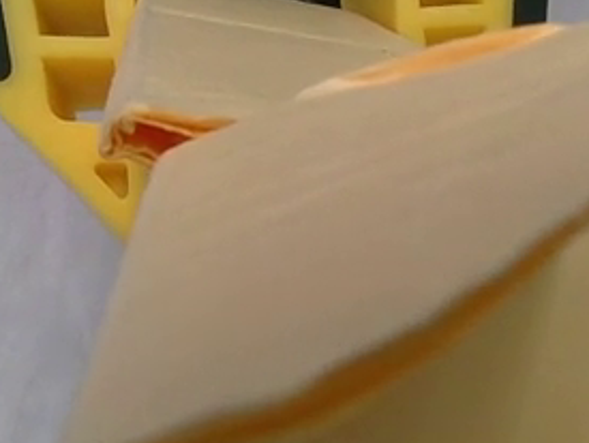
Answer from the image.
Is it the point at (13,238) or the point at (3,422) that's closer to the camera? the point at (3,422)
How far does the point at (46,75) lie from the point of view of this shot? 0.129m
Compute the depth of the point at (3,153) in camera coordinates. 0.428m
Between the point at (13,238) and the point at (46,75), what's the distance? 0.280m
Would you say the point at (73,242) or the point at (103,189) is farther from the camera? the point at (73,242)
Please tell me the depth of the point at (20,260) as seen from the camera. 0.381m
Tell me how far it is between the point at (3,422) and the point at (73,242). 0.080m
